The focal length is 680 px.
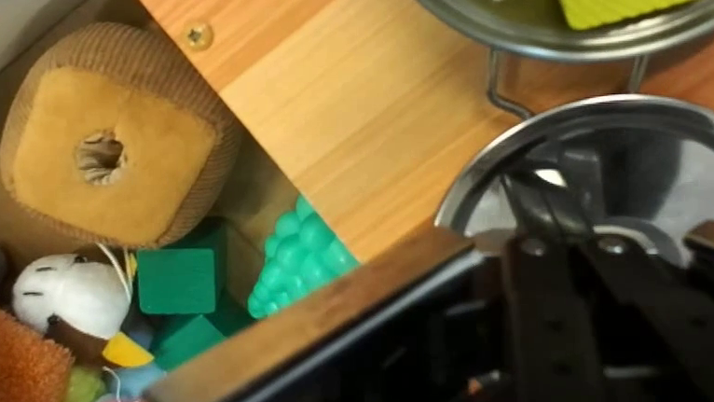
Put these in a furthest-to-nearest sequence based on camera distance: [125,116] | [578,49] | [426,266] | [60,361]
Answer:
1. [60,361]
2. [125,116]
3. [578,49]
4. [426,266]

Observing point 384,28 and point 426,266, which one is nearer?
point 426,266

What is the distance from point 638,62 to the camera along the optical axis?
16.0 centimetres

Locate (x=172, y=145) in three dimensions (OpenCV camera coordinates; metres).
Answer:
(-0.060, -0.018, 0.232)

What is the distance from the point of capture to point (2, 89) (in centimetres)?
28.9

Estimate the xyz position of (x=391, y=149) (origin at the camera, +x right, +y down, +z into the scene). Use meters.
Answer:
(0.009, -0.014, 0.184)

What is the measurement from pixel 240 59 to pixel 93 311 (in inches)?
5.73

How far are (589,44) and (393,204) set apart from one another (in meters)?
0.070

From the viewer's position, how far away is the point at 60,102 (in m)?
0.227

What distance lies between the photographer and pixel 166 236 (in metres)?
0.254

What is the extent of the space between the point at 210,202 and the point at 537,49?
15.0cm

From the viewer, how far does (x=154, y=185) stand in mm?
238

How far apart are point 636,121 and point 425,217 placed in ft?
0.204

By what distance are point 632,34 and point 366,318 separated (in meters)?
0.087

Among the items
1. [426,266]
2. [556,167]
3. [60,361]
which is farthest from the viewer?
[60,361]

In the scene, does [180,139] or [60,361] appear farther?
[60,361]

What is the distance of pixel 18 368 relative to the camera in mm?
264

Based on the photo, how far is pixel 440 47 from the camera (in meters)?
0.173

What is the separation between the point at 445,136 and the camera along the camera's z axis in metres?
0.181

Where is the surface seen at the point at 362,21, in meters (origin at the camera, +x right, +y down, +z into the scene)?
(0.001, -0.046, 0.174)

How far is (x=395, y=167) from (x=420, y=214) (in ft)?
0.050

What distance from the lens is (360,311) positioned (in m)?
0.108

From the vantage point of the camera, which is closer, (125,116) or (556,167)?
(556,167)
